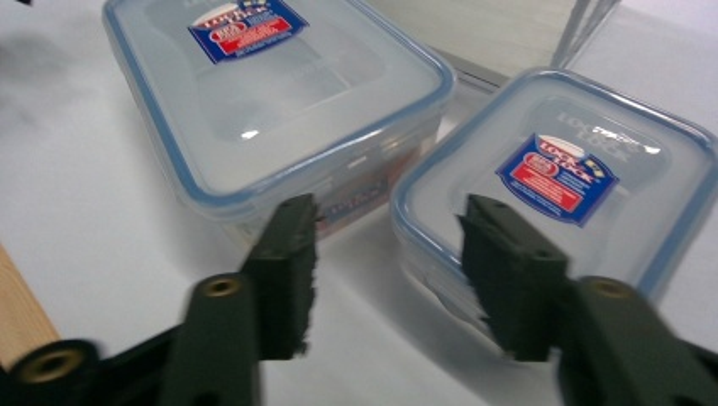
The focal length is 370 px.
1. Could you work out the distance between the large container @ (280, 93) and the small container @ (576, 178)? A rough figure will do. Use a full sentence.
The actual distance between the large container @ (280, 93) and the small container @ (576, 178) is close to 13 cm.
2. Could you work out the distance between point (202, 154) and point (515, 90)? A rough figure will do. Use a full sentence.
The actual distance between point (202, 154) and point (515, 90) is close to 14 cm.
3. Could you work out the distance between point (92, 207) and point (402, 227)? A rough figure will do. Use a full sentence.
The actual distance between point (92, 207) and point (402, 227) is close to 20 cm.
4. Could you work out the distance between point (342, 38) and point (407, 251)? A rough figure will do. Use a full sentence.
The actual distance between point (342, 38) and point (407, 251) is close to 11 cm.
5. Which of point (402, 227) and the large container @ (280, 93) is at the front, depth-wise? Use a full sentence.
Weighing point (402, 227) against the large container @ (280, 93) for camera distance, the nearer is point (402, 227).
